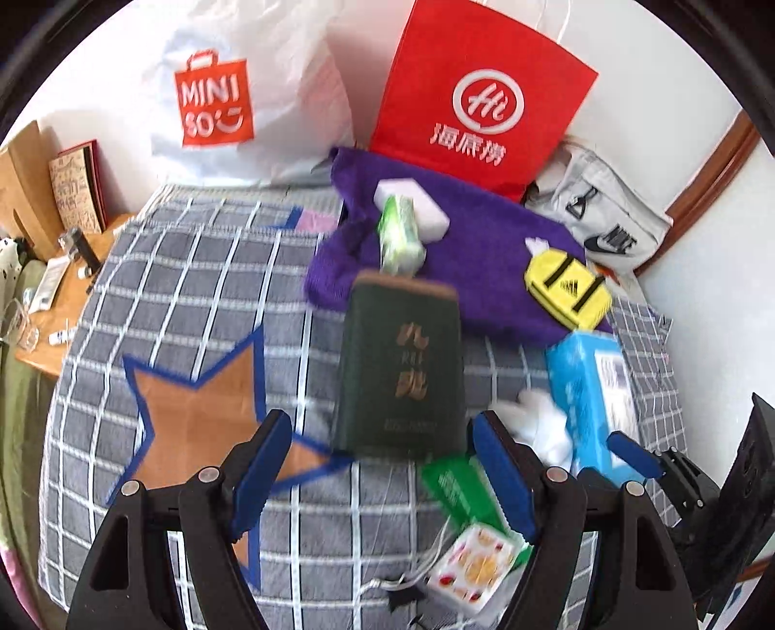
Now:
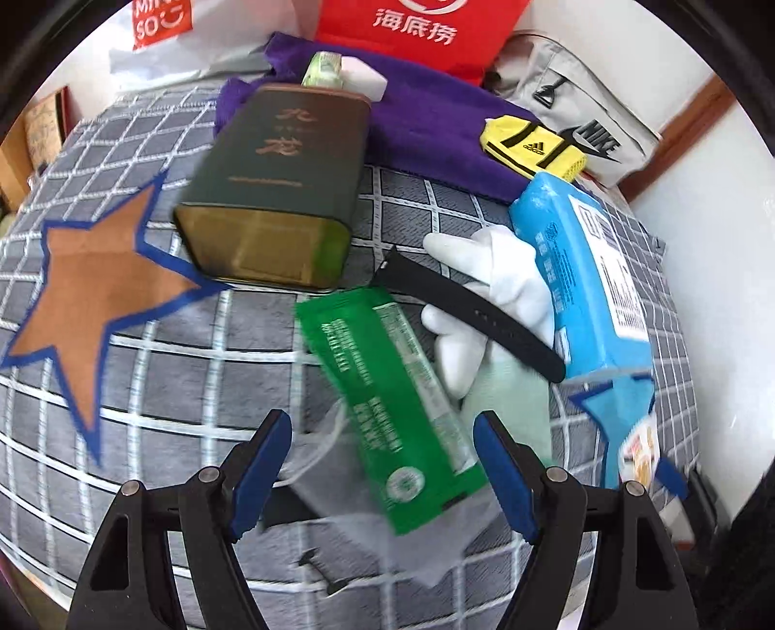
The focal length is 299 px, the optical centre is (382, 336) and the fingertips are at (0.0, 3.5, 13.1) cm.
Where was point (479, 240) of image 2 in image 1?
[529, 408]
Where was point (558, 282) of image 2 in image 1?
[578, 426]
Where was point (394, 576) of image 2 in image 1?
[464, 623]
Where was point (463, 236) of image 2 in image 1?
[515, 399]
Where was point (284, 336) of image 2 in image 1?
[401, 494]
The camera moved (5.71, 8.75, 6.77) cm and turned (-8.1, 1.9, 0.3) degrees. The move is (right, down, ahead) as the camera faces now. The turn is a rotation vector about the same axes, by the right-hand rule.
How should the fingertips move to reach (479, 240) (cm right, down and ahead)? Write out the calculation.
In image 1: (529, 408)
Lens distortion: too large to triangulate
Depth by eye ≈ 17.1 cm
Right of the camera ≈ 6.0 cm
Down from the camera ≈ -5.9 cm
From the fingertips = (right, down, depth) - fingertips = (6.0, -5.9, 17.1) - (0.0, 3.5, 13.1) = (6.0, -9.4, 4.0) cm
Between the fingers? no
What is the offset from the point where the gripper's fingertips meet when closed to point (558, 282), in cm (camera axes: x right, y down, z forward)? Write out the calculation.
In image 1: (578, 426)
Lens distortion: too large to triangulate
Depth by eye ≈ 17.5 cm
Right of the camera ≈ 12.0 cm
Down from the camera ≈ -3.7 cm
From the fingertips = (right, down, depth) - fingertips = (12.0, -3.7, 17.5) - (0.0, 3.5, 13.1) = (12.0, -7.2, 4.4) cm
Between the fingers? no
